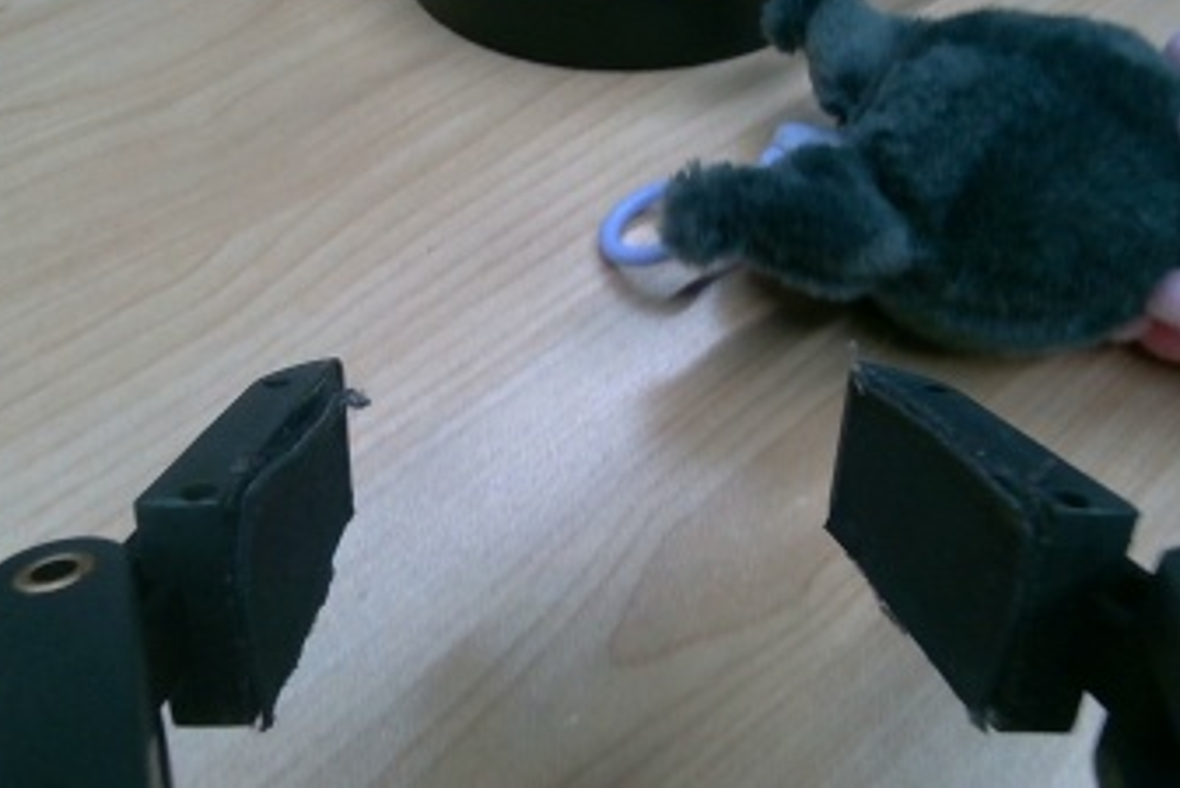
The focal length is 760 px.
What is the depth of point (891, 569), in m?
0.087
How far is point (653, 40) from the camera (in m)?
0.206
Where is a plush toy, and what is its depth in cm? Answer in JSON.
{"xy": [992, 211], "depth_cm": 12.4}
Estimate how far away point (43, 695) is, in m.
0.052
